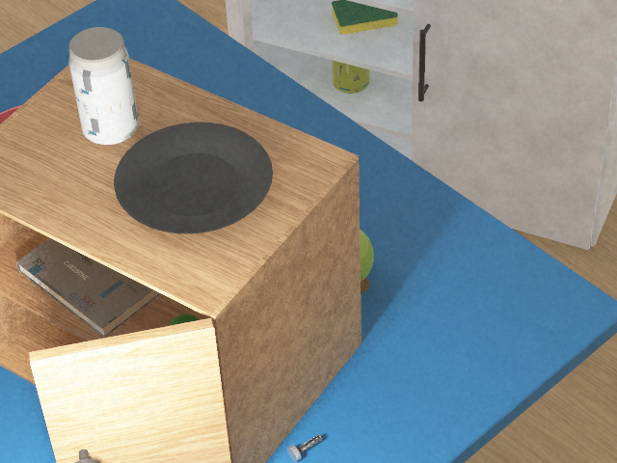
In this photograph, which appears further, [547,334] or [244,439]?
[547,334]

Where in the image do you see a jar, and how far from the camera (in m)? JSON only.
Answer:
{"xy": [103, 86], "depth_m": 1.598}

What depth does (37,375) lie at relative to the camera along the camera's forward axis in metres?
1.476

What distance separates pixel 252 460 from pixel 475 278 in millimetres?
405

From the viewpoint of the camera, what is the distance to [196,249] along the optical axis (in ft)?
5.100

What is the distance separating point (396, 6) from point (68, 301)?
1.236m

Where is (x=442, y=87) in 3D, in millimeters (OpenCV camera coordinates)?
(249, -266, 2817)

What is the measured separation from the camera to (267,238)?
1.561 meters

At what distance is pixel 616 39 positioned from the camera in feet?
8.452

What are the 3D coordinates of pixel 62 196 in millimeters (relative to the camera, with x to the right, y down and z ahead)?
(-261, -37, 1614)

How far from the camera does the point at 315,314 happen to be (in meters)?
1.706

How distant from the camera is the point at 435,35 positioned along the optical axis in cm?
273.7

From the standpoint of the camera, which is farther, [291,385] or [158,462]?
[291,385]

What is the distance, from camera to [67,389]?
1.500 meters

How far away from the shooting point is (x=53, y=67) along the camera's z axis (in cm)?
224.7

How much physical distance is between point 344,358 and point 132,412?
365mm

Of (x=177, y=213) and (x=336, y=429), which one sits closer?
(x=177, y=213)

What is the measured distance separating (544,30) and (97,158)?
47.00 inches
